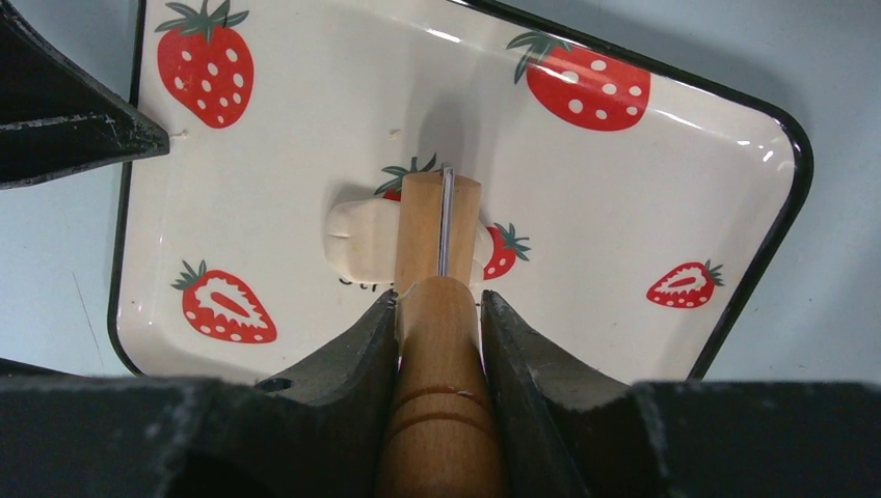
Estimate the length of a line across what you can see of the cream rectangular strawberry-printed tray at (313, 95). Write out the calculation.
True span ≈ 37.5 cm
Opposite edges: (124, 191), (806, 191)
Apparent span = 806 − 124 = 682 px
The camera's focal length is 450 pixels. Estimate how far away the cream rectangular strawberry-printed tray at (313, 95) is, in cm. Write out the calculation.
Distance = focal length × true span / apparent span = 450 × 37.5 / 682 = 24.7 cm
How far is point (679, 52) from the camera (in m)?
0.233
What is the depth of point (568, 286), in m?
0.273
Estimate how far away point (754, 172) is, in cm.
24.9
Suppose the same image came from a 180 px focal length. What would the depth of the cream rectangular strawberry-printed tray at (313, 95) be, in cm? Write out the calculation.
Distance = focal length × true span / apparent span = 180 × 37.5 / 682 = 9.9 cm
